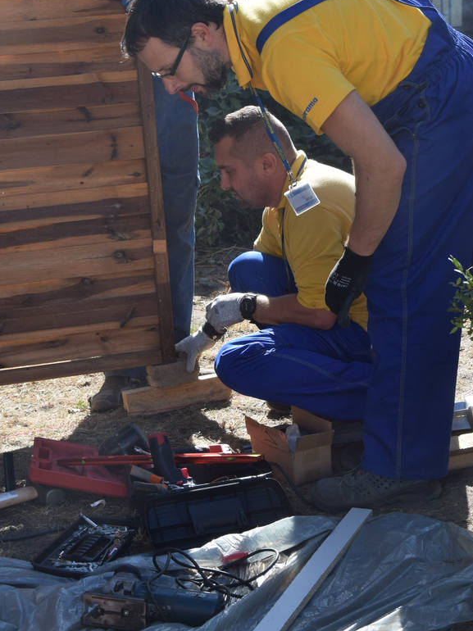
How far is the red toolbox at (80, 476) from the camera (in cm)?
301.0
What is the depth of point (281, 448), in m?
2.945
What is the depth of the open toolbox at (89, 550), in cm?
254.5
